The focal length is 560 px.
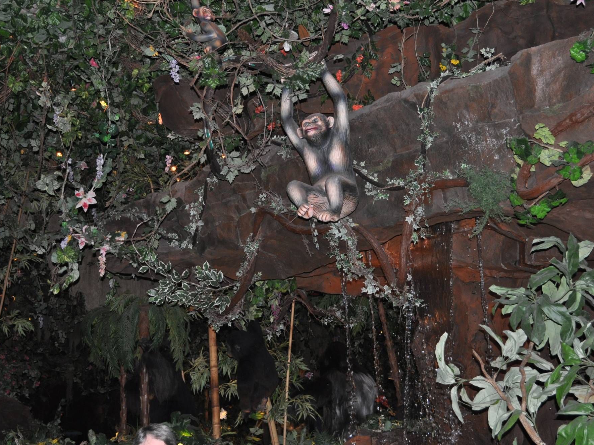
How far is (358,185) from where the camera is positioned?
3.84 meters

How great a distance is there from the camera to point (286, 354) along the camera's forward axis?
255 inches

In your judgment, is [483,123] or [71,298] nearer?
[483,123]

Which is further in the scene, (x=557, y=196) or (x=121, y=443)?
(x=121, y=443)

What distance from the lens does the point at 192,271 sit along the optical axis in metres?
4.70

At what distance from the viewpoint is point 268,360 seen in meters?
5.05

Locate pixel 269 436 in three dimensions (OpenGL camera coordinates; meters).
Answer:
(-0.33, -2.54, -6.63)

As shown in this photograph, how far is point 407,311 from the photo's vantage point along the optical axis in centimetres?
428

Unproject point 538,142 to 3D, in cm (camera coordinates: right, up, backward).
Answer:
(134, 44, -311)

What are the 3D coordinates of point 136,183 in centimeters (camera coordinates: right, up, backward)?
(-149, 36, -520)

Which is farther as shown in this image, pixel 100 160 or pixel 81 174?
pixel 81 174

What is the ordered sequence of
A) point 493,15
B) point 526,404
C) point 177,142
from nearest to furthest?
1. point 526,404
2. point 493,15
3. point 177,142

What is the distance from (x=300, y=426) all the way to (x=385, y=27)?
4.81 metres

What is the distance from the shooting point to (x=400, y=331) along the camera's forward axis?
735cm

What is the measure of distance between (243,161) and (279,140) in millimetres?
312

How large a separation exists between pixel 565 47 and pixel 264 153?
2.17 m

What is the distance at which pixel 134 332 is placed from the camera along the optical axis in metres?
5.43

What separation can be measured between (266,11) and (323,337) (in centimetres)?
493

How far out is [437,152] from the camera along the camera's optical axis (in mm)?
3525

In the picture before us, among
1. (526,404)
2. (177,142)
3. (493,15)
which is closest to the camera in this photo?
(526,404)

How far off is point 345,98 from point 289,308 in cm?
311

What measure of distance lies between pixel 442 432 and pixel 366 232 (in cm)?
234

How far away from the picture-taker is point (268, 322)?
19.1ft
